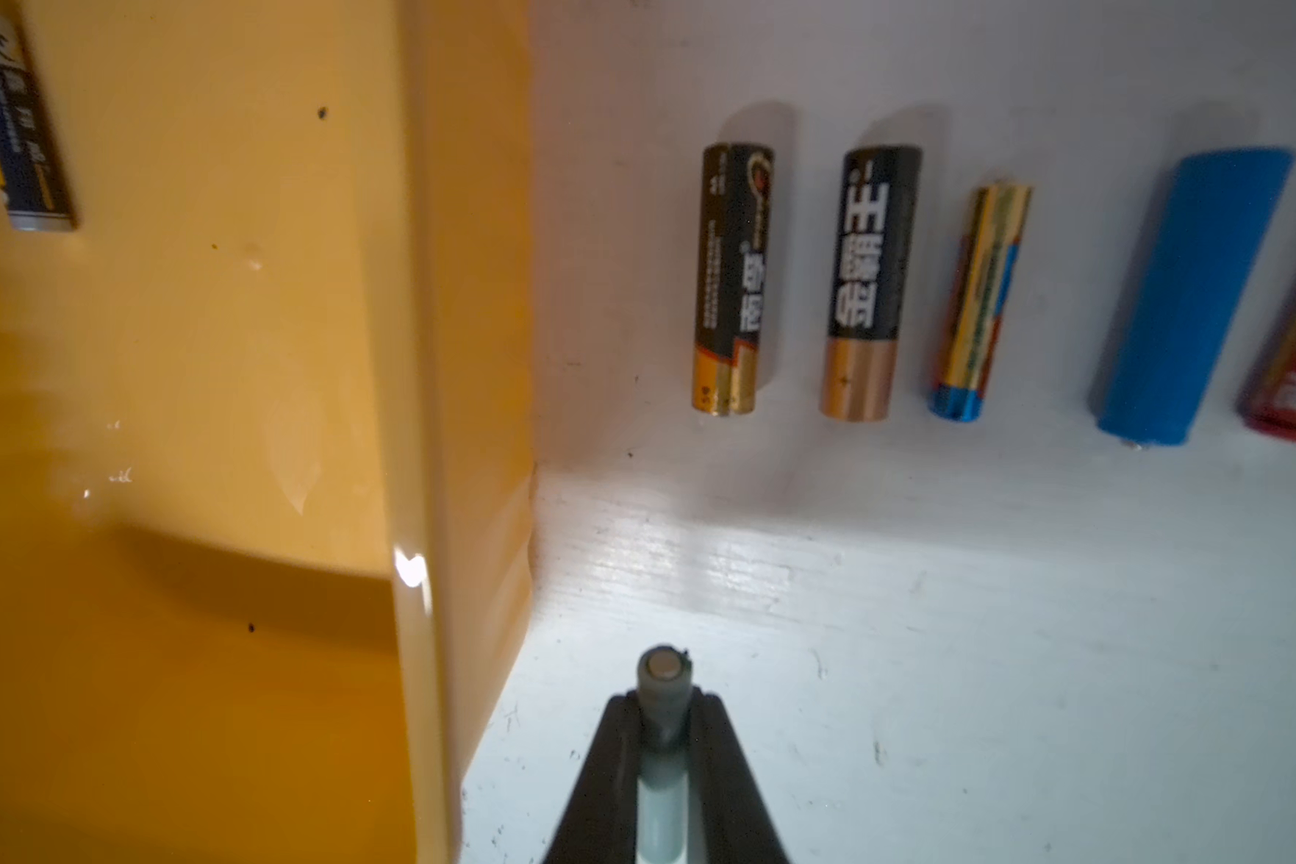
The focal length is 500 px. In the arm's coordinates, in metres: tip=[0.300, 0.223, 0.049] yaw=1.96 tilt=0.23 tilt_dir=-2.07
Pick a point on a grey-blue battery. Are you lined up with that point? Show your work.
Grey-blue battery: pixel (1227, 185)
Where the gripper would land: (657, 721)
Gap right in the image ≈ 0.092 m
Gap up in the image ≈ 0.090 m
Image right, in the arm's axes = (cos(yaw), sin(yaw)) = (cos(1.96), sin(1.96)) = (-0.379, 0.925)
Image up, in the arm's axes = (-sin(yaw), cos(yaw)) = (-0.925, -0.379)
Move = gap right · image right + gap up · image up = 0.092 · (-0.379, 0.925) + 0.090 · (-0.925, -0.379) = (-0.118, 0.051) m
Target = tip + move = (0.300, 0.223) + (-0.118, 0.051) = (0.182, 0.274) m
Distance to move = √((-0.118)² + 0.051²) = 0.129 m
Lined up (within 0.02 m)? 0.129 ≥ 0.02, so no
